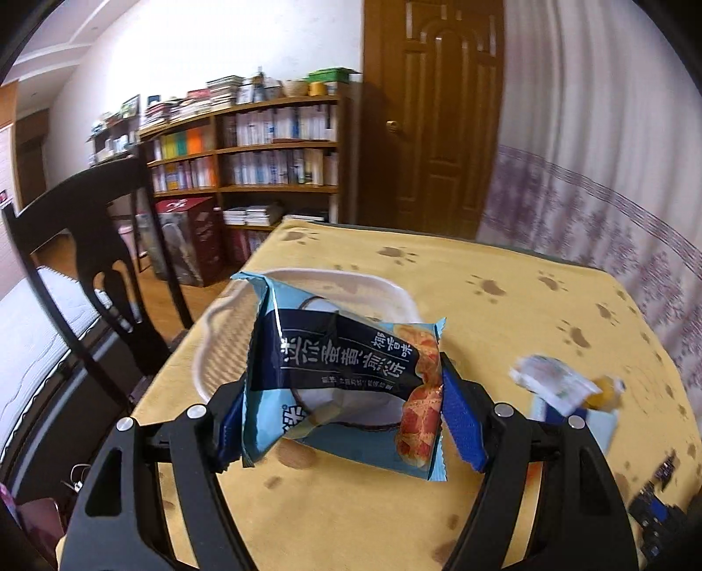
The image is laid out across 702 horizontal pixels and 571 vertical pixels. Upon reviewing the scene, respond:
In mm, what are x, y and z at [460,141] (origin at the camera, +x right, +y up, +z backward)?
(659, 860, -1328)

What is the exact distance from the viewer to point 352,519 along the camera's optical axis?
0.477ft

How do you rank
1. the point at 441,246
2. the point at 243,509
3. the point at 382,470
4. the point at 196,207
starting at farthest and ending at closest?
the point at 196,207, the point at 441,246, the point at 382,470, the point at 243,509

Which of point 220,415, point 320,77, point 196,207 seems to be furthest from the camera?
point 196,207

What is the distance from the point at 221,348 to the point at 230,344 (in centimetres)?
1.2

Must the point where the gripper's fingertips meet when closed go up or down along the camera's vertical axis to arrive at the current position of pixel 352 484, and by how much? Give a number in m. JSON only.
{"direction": "down", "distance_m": 0.118}

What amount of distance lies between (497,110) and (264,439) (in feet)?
5.84

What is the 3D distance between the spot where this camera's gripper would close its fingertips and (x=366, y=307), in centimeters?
14.4

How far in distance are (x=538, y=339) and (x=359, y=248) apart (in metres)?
0.31

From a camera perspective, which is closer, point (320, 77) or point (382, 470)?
point (382, 470)

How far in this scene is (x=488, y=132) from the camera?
4.096 ft

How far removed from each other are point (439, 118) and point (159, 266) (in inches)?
82.62

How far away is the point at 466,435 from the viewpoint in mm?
78

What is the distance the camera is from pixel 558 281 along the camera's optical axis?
407 millimetres

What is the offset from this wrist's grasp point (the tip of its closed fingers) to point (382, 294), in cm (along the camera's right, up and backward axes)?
(3.3, 2.8, -13.2)

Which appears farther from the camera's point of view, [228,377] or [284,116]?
[284,116]

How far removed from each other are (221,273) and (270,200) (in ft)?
2.02

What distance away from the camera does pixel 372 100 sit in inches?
51.05

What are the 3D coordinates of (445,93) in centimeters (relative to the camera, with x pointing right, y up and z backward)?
(55.5, 111.4, -118.7)

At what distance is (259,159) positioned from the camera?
1462mm

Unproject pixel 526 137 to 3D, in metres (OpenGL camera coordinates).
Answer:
(0.837, 0.706, -0.922)

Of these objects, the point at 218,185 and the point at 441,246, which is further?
the point at 218,185

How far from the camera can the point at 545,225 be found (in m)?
0.88

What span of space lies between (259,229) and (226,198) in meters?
0.35

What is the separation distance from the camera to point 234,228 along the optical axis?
1.69 meters

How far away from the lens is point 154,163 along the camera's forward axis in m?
1.54

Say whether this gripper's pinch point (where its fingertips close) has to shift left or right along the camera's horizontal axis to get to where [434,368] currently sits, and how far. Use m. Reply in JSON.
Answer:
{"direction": "right", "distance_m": 0.037}
